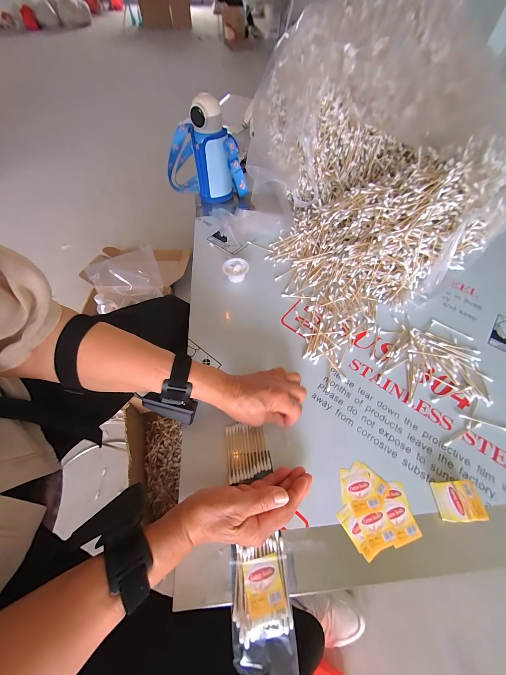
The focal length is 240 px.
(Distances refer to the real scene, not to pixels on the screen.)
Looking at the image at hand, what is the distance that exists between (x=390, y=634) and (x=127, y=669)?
2.215 feet

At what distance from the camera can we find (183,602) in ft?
0.855

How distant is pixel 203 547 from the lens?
286 millimetres

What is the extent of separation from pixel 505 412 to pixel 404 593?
1.836 feet

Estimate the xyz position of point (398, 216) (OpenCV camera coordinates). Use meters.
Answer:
(0.258, -0.214, 0.428)

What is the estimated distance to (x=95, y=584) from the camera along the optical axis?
8.11 inches

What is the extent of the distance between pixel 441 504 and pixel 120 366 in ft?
1.393

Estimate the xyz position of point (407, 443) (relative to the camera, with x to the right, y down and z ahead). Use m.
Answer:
(0.224, 0.153, 0.351)

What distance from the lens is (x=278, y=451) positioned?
0.343 m

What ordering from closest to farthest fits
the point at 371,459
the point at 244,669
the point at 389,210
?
the point at 244,669 → the point at 371,459 → the point at 389,210

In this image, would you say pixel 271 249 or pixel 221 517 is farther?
pixel 271 249

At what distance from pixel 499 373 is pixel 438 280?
18.4 centimetres

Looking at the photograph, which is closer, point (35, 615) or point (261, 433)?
point (35, 615)

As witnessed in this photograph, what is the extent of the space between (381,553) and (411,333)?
33.1cm

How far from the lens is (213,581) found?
269 millimetres

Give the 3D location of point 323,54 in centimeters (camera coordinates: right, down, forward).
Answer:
(14.0, -56.3, 48.1)

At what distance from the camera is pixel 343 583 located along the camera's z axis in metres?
0.270

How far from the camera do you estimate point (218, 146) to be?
0.598 m

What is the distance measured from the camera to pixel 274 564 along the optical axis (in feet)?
0.894

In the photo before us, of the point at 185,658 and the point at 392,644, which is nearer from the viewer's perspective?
the point at 185,658

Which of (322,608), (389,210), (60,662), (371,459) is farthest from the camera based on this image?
(322,608)

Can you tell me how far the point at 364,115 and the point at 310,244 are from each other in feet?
0.967

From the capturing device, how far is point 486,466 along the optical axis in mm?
335
